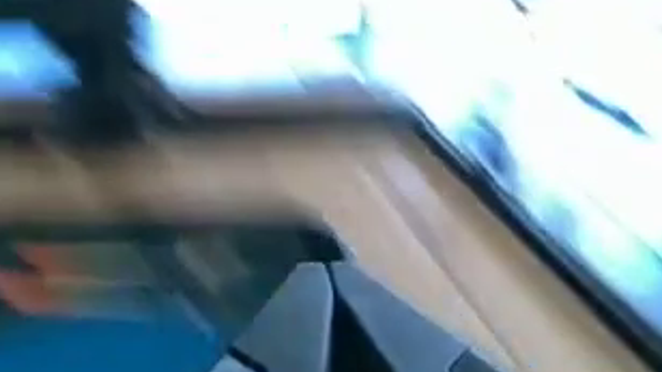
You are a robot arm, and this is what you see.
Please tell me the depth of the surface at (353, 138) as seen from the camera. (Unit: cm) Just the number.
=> 79.9
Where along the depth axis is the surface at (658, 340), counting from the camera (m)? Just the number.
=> 0.539
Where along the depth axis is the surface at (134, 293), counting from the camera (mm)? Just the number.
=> 511
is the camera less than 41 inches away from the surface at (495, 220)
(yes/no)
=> yes
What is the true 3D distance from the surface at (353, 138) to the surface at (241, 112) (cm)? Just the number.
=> 13.5
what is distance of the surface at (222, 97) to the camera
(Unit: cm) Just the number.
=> 82.3
